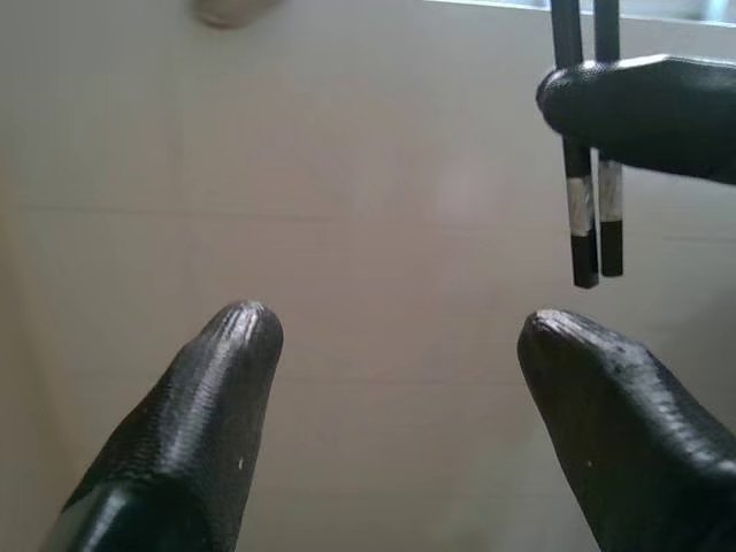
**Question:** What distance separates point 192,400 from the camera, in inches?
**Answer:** Around 2.5 inches.

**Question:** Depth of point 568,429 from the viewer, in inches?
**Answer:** Around 3.2 inches.

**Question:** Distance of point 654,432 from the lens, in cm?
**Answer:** Around 6.2 centimeters.

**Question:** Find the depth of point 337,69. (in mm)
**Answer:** Around 463 millimeters.

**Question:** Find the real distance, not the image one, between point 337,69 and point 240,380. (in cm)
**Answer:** Around 44.6 centimeters.

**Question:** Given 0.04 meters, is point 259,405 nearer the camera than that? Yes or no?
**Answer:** No.

